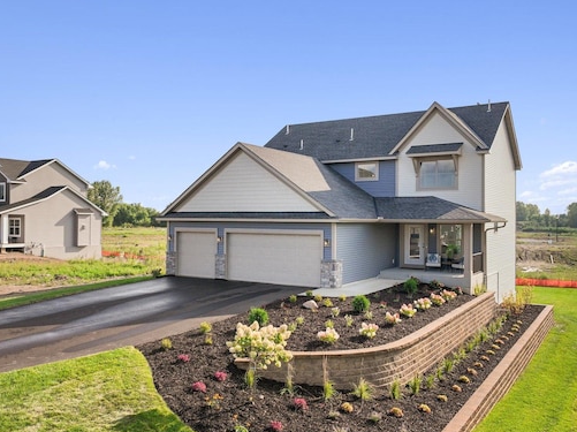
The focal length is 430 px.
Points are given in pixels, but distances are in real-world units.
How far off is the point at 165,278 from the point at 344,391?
1441cm

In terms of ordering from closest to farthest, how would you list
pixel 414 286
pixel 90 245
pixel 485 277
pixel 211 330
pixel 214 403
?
pixel 214 403, pixel 211 330, pixel 414 286, pixel 485 277, pixel 90 245

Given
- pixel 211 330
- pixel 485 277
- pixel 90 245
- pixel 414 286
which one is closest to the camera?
pixel 211 330

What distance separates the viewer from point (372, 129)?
79.3ft

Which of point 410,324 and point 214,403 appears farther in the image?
point 410,324

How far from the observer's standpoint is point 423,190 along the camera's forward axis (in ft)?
68.5

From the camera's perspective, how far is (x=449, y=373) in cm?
1082

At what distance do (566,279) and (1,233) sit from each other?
43.4m

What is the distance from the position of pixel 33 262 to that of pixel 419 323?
26773 millimetres

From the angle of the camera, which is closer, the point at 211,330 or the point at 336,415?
the point at 336,415

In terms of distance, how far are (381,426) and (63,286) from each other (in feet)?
62.9

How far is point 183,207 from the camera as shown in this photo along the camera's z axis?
21615mm

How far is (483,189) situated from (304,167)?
8.28m

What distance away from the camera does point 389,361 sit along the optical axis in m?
9.38

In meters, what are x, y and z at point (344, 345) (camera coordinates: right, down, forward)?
(1.28, 2.91, 9.70)

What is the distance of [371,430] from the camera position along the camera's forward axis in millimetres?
7380

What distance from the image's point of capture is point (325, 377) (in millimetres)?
8729

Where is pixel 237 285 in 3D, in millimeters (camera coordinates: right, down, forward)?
(-2168, 2985, 18734)

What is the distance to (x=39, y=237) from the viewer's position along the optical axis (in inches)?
1400

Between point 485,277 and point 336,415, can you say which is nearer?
point 336,415

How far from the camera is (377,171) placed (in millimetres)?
22237

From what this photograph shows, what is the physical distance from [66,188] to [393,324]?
3398 centimetres

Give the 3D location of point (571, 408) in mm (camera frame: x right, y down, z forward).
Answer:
(6852, 4646, 10209)
